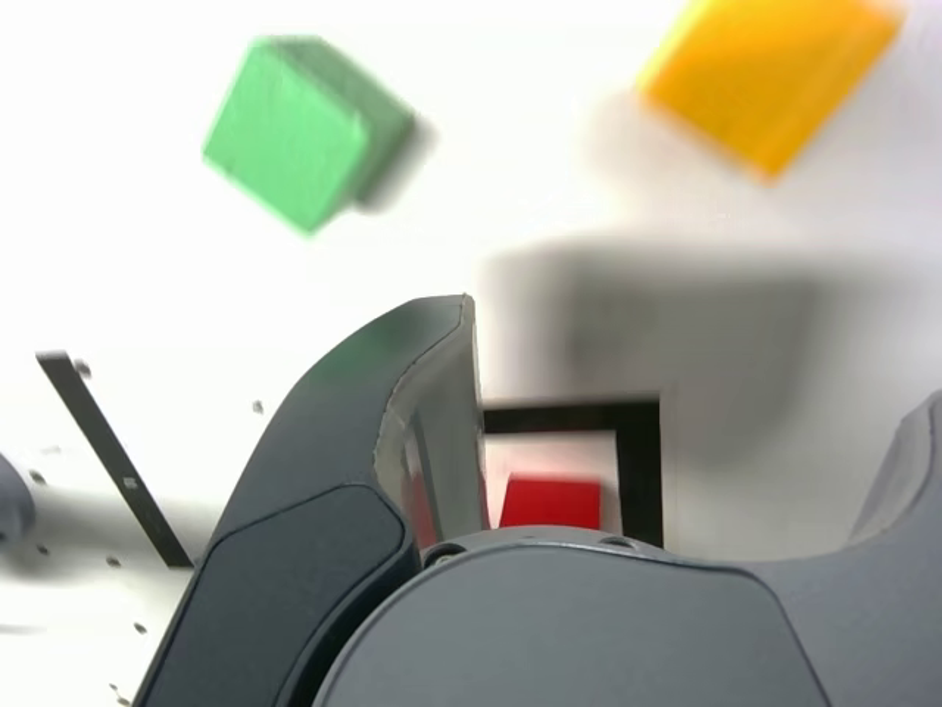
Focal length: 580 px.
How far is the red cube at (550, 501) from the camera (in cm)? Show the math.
True size ≈ 4.1 cm
Opposite edges: (504, 500), (601, 503)
Apparent size = √((601 - 504)² + (503 - 500)²) = 97 px
Distance from the camera = focal length × true size / apparent size = 580 × 4.1 / 97 = 24.5 cm
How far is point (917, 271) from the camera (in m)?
0.183
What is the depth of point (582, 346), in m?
0.219
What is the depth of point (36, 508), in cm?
34.1
